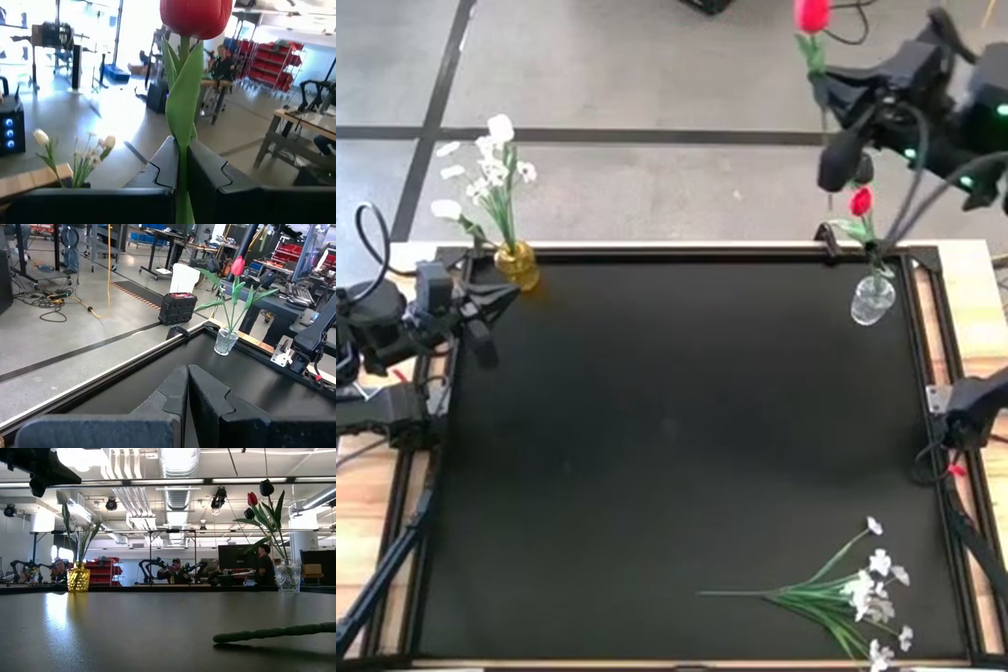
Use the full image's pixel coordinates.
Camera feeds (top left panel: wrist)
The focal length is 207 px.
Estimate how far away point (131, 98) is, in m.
4.21
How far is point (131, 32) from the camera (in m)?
5.01
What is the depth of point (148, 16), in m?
5.02
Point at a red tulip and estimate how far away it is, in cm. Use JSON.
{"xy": [187, 16], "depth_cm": 9.0}
